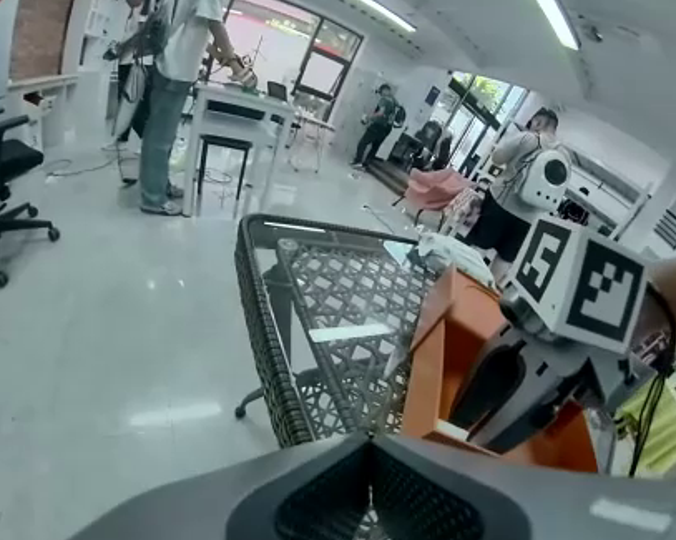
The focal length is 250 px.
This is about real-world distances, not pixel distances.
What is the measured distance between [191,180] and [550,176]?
2330mm

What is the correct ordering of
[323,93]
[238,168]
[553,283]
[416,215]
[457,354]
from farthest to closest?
[323,93] → [416,215] → [238,168] → [457,354] → [553,283]

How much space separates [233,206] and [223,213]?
0.474 ft

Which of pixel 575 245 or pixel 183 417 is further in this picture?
pixel 183 417

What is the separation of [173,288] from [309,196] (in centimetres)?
180.6

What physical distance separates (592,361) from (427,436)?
122mm

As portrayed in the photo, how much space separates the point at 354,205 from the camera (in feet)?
9.543

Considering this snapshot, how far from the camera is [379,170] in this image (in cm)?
493.8

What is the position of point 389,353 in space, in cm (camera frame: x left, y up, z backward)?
(-6.1, -9.8, -28.0)

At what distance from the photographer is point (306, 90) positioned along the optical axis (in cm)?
452.9

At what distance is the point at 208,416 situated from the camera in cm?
69.6

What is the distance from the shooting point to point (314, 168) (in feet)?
11.701

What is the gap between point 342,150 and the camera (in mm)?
5079

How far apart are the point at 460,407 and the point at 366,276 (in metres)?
0.248

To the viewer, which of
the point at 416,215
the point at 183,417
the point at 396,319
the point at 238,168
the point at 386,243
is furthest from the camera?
the point at 416,215

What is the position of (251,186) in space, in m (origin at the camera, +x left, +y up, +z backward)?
(0.781, 0.761, -2.233)

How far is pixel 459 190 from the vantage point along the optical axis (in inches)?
118.92

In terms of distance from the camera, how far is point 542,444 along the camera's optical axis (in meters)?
0.207

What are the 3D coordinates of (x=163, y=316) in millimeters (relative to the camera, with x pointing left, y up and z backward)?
(728, -170, -931)

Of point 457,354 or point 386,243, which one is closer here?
point 457,354

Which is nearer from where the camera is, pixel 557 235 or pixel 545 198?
pixel 557 235

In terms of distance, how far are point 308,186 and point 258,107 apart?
1.542 m

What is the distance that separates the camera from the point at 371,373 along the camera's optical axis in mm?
246
